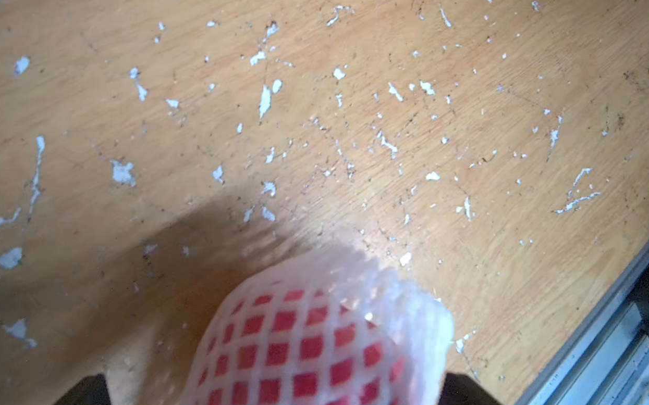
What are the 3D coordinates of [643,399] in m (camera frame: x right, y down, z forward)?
(0.242, 0.143, 0.319)

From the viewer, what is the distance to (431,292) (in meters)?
0.223

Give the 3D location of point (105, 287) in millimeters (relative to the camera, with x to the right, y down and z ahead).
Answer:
(-91, 33, 133)

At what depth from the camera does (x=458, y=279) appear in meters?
0.234

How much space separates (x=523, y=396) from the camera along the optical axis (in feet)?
0.855

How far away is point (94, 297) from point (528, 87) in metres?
0.295

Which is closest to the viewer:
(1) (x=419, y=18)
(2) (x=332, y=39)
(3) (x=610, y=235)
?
(2) (x=332, y=39)

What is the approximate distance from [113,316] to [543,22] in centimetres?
33.0

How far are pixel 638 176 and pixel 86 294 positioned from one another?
1.363 ft

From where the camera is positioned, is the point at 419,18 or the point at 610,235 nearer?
the point at 419,18

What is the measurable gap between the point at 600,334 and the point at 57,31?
15.50 inches

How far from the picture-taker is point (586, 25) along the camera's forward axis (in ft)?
1.011

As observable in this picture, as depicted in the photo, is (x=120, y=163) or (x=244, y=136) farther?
(x=244, y=136)

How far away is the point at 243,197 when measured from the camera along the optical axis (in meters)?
0.164

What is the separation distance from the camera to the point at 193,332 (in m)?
0.151

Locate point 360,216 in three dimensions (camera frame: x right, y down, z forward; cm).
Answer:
(1.8, 0.7, 19.8)

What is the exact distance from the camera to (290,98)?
0.583 ft

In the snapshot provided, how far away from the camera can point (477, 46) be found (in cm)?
24.7

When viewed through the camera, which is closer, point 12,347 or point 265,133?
point 12,347

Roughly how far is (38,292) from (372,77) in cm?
18.8

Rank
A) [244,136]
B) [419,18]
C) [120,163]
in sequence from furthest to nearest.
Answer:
[419,18], [244,136], [120,163]

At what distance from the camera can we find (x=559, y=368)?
0.276 meters

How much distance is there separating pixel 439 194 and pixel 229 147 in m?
0.132
